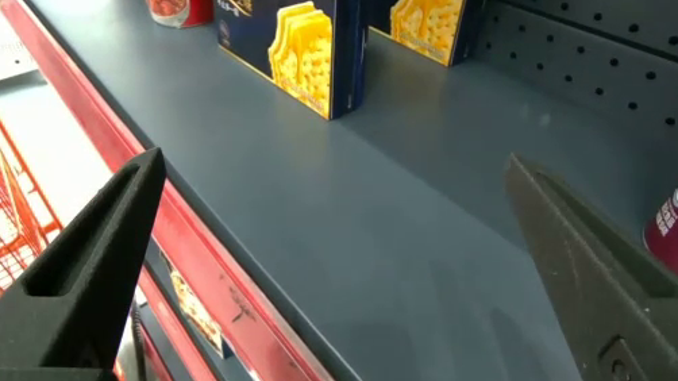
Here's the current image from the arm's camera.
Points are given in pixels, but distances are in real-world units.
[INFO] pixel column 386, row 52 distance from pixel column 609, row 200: 227 mm.
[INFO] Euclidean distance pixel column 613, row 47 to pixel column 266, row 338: 323 mm.
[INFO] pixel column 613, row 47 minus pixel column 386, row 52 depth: -84 mm.
